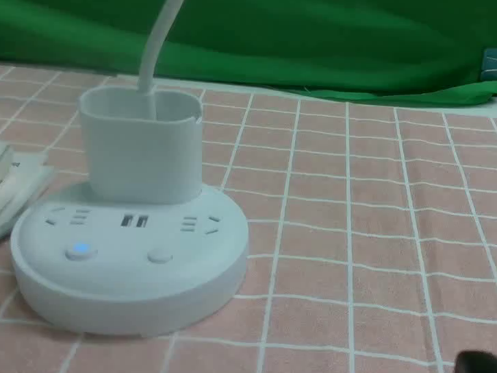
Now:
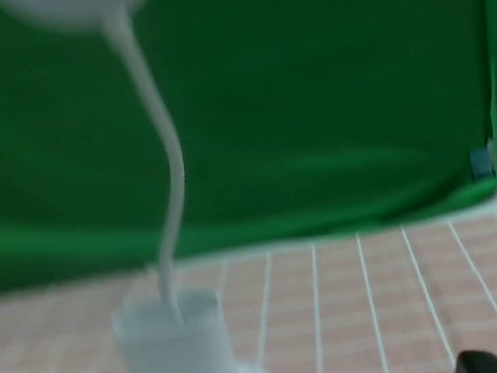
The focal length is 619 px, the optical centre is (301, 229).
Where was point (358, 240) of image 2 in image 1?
[347, 104]
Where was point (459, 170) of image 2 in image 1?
[468, 64]
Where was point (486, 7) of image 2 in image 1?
out of view
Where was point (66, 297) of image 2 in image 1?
[24, 74]
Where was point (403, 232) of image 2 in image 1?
[394, 109]
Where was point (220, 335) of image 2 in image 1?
[194, 141]
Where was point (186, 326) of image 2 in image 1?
[162, 119]
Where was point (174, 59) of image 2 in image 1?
out of view
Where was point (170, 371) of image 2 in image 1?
[132, 163]
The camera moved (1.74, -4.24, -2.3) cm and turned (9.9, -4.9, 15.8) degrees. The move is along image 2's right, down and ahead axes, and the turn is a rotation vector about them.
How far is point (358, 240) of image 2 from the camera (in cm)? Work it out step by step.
In image 1: (347, 104)
Lens distortion: small
Without the rotation = (347, 104) rotated by (-9.9, 4.9, -15.8) degrees = (378, 196)
Parallax in y = 196 − 240 = -44 px
Pixels from centre = 196 − 229 = -33 px
Depth = (focal length × move down − pixels from centre × move ahead) / parallax = (619 × (-4.24) − (-33) × (-2.3)) / (-44) = (-2624.56 − 75.9) / (-44) = -2700.46 / (-44) = 61.4 cm
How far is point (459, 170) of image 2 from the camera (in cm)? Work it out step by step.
In image 1: (468, 64)
Lens distortion: small
Without the rotation = (468, 64) rotated by (-9.9, 4.9, -15.8) degrees = (482, 125)
Parallax in y = 125 − 170 = -45 px
Pixels from centre = 125 − 229 = -104 px
Depth = (focal length × move down − pixels from centre × move ahead) / parallax = (619 × (-4.24) − (-104) × (-2.3)) / (-45) = (-2624.56 − 239.2) / (-45) = -2863.76 / (-45) = 63.6 cm
